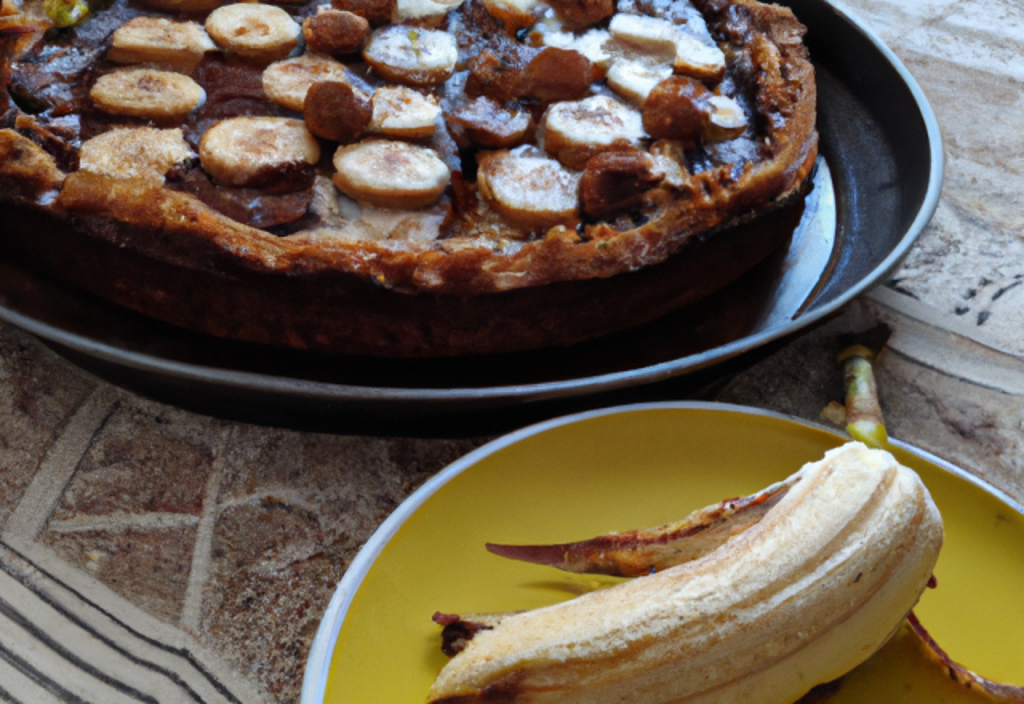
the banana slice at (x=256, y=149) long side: 0.03 m
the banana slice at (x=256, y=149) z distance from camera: 0.33 m
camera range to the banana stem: 0.33 m
